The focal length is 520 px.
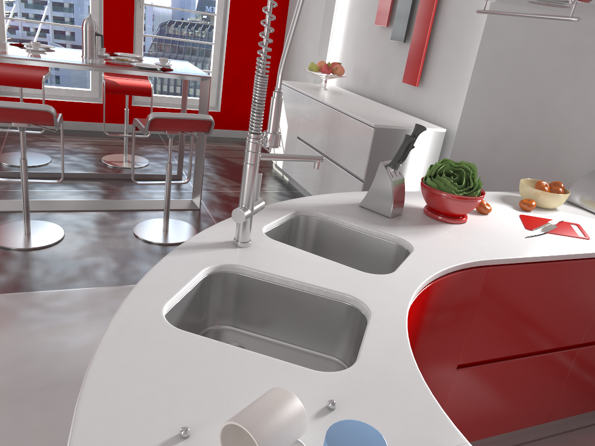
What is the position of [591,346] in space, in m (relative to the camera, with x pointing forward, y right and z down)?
(2.01, 1.14, 0.48)

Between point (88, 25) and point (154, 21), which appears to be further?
point (154, 21)

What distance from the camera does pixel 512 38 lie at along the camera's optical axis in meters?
2.99

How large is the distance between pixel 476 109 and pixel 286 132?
200 cm

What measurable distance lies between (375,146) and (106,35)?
11.0 ft

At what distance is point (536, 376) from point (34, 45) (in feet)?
11.6

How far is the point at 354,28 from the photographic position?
5.00m

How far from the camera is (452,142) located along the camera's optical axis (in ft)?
12.4

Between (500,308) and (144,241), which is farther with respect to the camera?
(144,241)

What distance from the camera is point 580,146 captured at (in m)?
2.61

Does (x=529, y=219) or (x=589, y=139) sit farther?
(x=589, y=139)

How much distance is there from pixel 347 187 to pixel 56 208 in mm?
2055

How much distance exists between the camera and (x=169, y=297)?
1111 mm

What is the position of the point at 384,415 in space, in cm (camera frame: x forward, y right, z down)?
(87, 15, 33)

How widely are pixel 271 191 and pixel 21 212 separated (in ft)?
6.52

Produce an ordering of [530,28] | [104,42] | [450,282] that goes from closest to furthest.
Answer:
[450,282] < [530,28] < [104,42]

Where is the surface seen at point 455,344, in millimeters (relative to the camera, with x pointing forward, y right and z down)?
(1672, 514, 395)

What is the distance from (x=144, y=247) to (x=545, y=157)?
240cm

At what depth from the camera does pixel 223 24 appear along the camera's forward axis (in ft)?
19.1

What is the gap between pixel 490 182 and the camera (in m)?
3.16

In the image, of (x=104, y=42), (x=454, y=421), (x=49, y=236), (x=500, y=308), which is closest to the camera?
(x=500, y=308)

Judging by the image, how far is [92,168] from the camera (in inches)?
176

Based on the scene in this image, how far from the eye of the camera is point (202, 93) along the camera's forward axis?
12.0 ft
